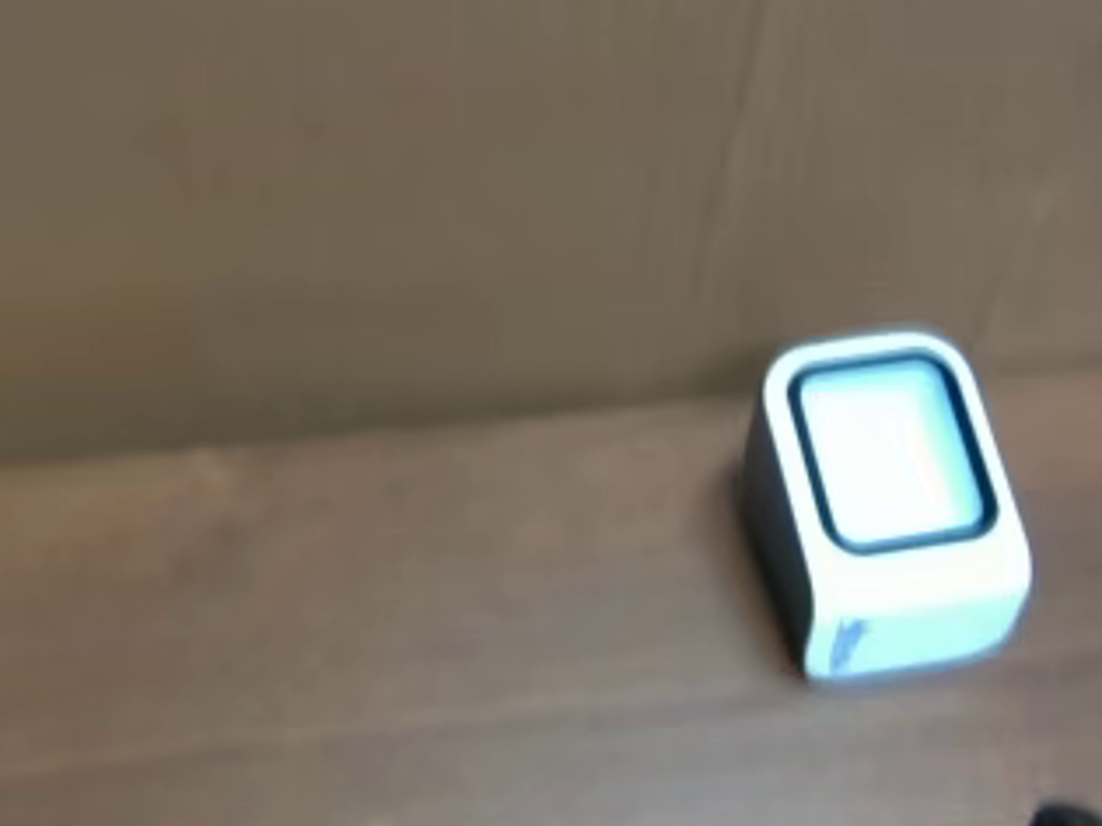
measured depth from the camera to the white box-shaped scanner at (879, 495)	0.461 m
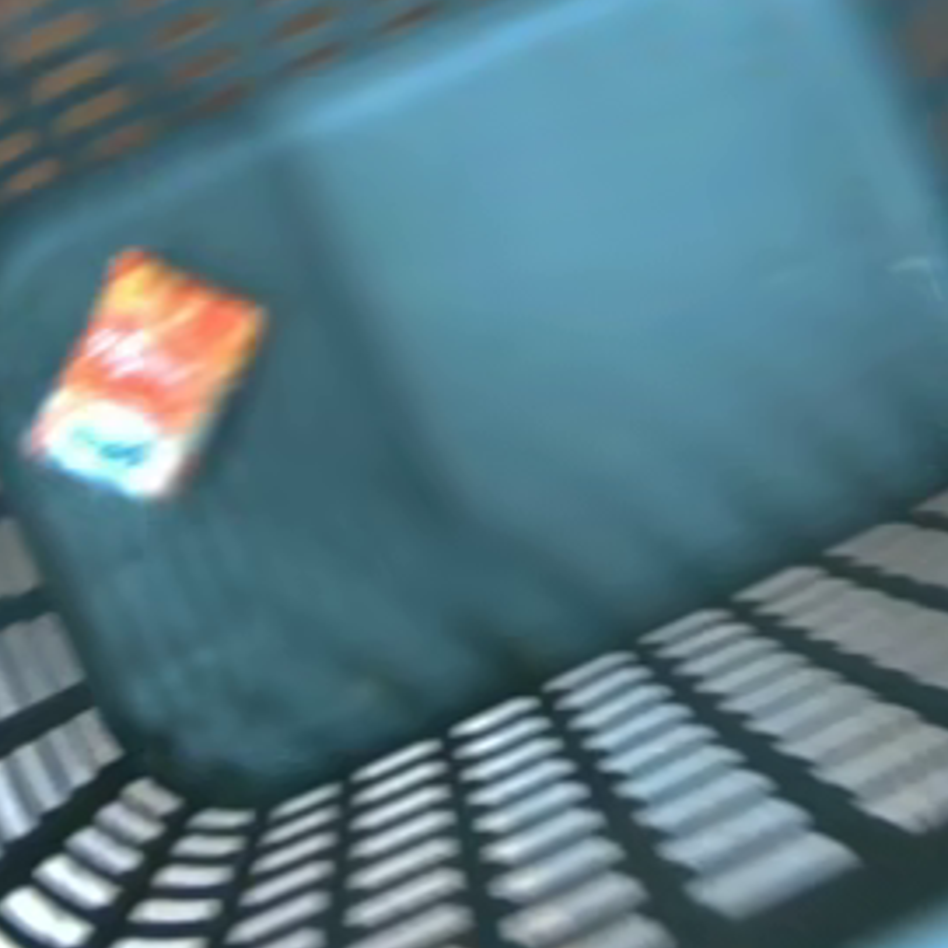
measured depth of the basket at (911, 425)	0.426 m
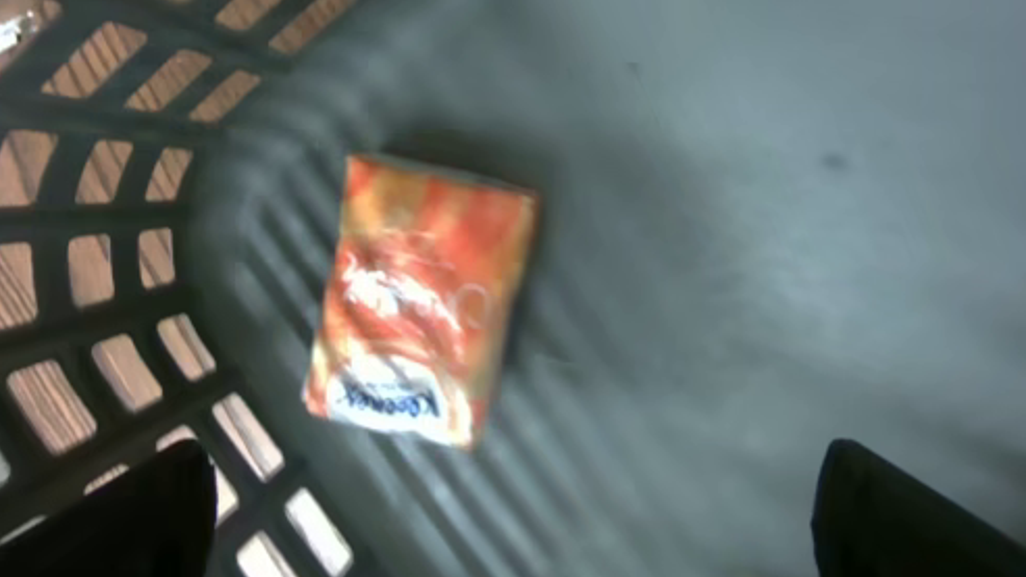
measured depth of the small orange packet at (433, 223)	0.172 m
